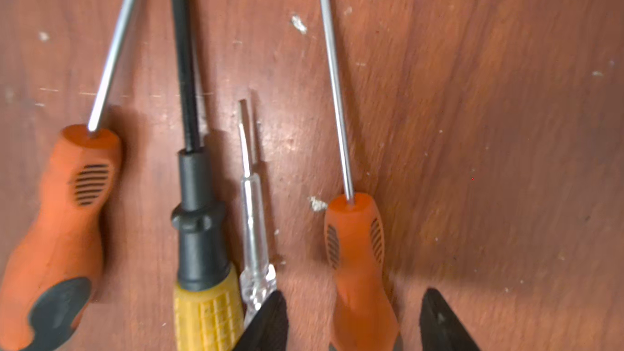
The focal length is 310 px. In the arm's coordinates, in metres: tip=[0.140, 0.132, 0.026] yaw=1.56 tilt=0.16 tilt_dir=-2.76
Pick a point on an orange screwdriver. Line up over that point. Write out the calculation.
Orange screwdriver: at (356, 240)
Spot straight below the gripper: (352, 295)
Gap right in the picture ~ 0.001 m
Gap up in the picture ~ 0.018 m
Picture right, in the arm's axes = (cos(yaw), sin(yaw)) = (cos(1.56), sin(1.56)) = (0.011, 1.000)
Picture up, in the arm's axes = (-sin(yaw), cos(yaw)) = (-1.000, 0.011)
Move = gap right * picture right + gap up * picture up = 0.001 * (0.011, 1.000) + 0.018 * (-1.000, 0.011) = (-0.018, 0.001) m
Target = tip + move = (0.140, 0.132) + (-0.018, 0.001) = (0.122, 0.133) m
Length of the move = sqrt((-0.018)**2 + 0.001**2) = 0.018 m
Already lined up (within 0.02 m)? 0.018 < 0.02, so yes
